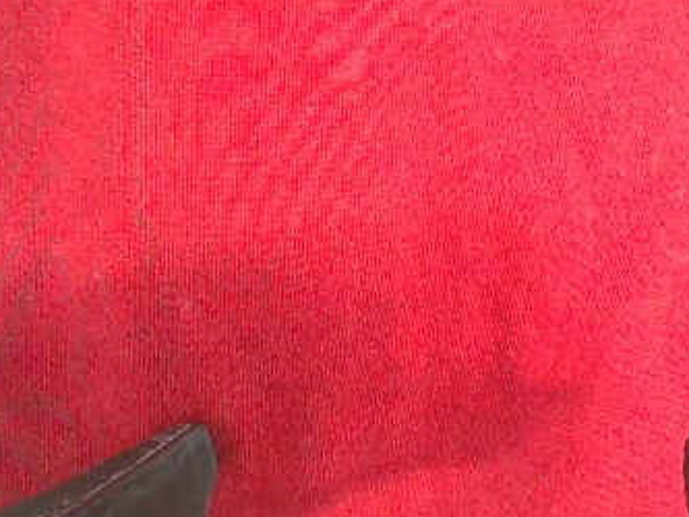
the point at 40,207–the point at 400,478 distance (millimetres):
83
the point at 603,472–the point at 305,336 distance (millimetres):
78
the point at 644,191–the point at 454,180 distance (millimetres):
40
